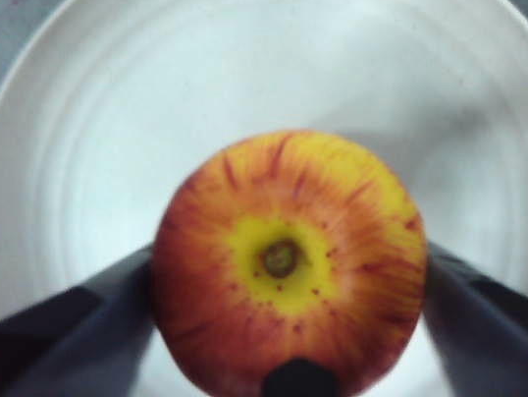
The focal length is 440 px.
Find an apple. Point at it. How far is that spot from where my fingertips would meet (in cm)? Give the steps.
Where the fingertips would meet: pixel (292, 245), depth ≈ 13.4 cm
Apple: pixel (290, 245), depth ≈ 10.0 cm
Forward = object depth − fingertip depth = 10.0 − 13.4 = -3.4 cm
Right of the fingertips ≈ 0.0 cm
Down from the fingertips ≈ -0.7 cm
Total distance = √(forward² + right² + down²) = √((-3.4)² + 0.0² + (-0.7)²) = 3.5 cm
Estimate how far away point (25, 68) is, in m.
0.171
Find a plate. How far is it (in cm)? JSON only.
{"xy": [222, 33], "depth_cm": 17.1}
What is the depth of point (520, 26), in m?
0.134
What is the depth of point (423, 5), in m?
0.145
